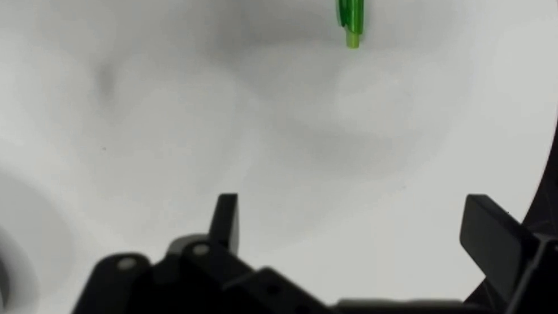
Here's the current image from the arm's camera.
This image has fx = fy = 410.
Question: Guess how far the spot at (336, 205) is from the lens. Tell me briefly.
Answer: Looks like 0.334 metres.

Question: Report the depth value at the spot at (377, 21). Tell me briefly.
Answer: 0.270 metres or so.

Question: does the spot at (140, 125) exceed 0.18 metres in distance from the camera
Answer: Yes.

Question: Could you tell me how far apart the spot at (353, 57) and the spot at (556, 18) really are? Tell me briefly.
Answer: Looks like 0.137 metres.

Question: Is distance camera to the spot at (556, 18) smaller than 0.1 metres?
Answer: No.

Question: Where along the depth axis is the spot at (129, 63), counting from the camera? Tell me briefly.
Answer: Roughly 0.271 metres from the viewpoint.

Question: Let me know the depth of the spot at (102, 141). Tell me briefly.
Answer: 0.297 metres, roughly.

